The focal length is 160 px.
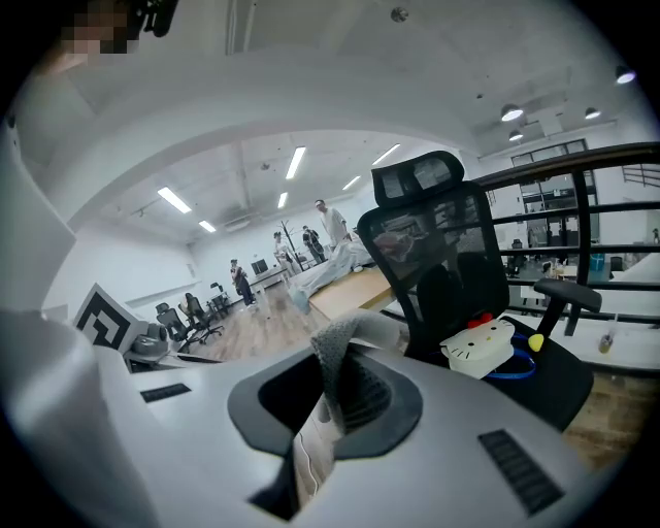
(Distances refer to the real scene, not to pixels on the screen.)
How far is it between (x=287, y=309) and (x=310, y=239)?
242.5 cm

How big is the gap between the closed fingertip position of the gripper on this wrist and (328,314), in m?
0.394

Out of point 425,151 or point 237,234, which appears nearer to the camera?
point 425,151

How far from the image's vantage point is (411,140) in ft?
11.400

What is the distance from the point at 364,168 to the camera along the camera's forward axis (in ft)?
15.201

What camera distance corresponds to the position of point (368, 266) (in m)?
0.816

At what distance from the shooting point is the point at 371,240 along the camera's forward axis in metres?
0.496

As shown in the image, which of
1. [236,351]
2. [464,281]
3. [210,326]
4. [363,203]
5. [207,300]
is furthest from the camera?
[363,203]

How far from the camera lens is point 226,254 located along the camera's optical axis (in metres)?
4.496

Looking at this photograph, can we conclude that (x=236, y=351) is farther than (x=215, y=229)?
No

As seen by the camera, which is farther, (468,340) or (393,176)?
(393,176)

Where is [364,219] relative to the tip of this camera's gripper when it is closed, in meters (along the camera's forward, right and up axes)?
(0.396, 0.114, 0.210)

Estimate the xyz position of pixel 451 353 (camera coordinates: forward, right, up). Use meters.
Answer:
(0.368, 0.359, -0.264)

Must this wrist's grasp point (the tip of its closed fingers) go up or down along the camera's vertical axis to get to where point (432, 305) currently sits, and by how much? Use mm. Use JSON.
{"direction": "down", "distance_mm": 76}

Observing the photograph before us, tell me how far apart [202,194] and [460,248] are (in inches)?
173.03

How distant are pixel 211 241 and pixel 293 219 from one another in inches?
112.48

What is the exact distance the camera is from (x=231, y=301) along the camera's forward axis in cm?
445.2

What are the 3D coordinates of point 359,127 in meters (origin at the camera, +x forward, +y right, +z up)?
(1.538, 0.334, 1.714)

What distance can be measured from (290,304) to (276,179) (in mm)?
3130

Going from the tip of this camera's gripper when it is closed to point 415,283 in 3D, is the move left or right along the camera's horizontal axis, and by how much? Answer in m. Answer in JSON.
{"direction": "right", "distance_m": 0.272}

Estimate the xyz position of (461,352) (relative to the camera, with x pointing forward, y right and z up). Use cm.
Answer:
(34.4, 37.7, -25.1)

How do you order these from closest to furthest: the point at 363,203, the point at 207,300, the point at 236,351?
the point at 236,351, the point at 207,300, the point at 363,203

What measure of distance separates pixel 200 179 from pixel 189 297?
2.374 meters

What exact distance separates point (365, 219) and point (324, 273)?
1.332 feet

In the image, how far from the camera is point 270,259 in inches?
191.14

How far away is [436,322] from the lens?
1.473 ft

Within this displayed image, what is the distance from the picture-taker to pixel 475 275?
0.426m
